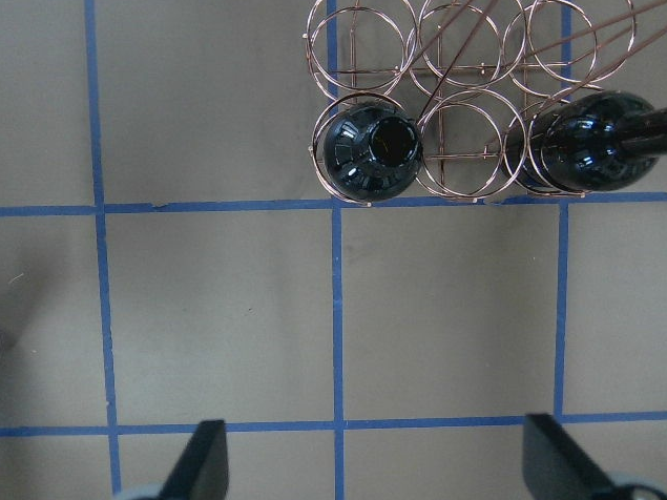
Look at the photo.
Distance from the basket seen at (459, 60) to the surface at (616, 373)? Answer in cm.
38 cm
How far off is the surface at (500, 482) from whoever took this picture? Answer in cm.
54 cm
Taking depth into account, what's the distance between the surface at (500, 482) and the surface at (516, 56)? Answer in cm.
46 cm
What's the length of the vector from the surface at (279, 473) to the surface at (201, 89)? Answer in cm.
42 cm
